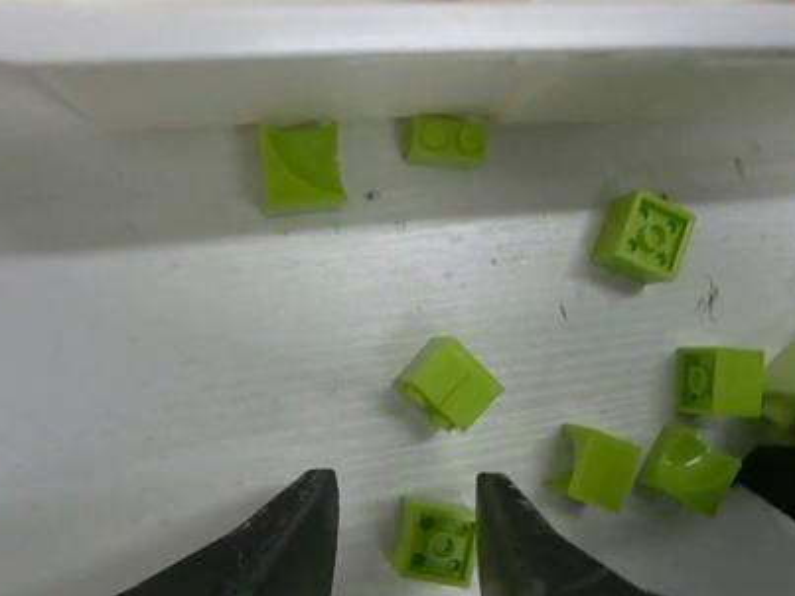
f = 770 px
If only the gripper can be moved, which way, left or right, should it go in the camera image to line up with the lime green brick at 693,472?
Right.
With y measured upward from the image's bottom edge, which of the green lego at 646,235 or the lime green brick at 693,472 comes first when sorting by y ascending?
The lime green brick.
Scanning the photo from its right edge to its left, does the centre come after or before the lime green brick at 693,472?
After.
